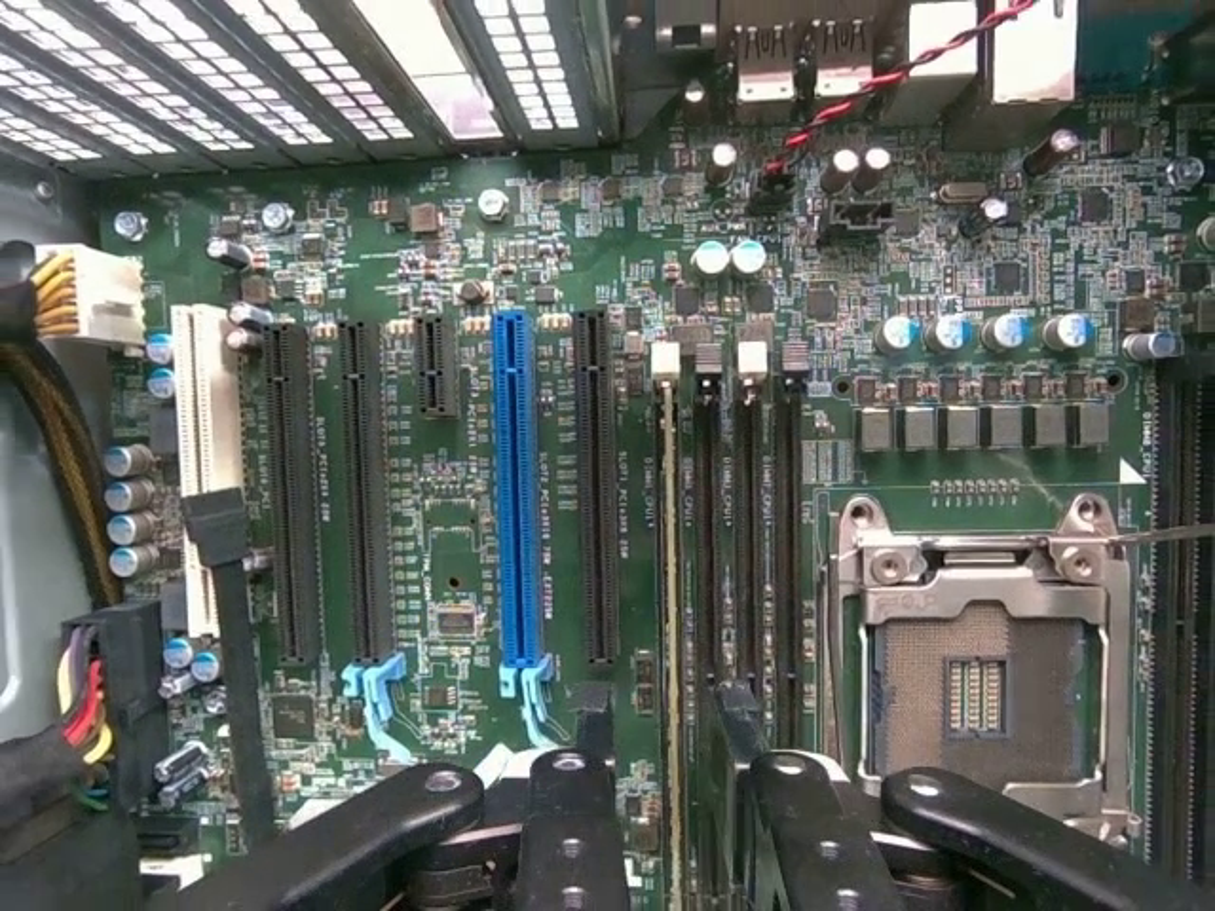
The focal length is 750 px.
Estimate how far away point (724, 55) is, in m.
0.178
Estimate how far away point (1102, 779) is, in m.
0.188
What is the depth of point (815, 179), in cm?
18.8
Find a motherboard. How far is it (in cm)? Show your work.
Position in the image: (579, 427)
Opposite edges: (125, 536), (1153, 491)
Span in pixels = √((1153 - 125)² + (536 - 491)²) = 1029 px
Real span ≈ 26.9 cm
Distance = focal length · real span / span in pixels = 750 · 26.9 / 1029 = 19.6 cm
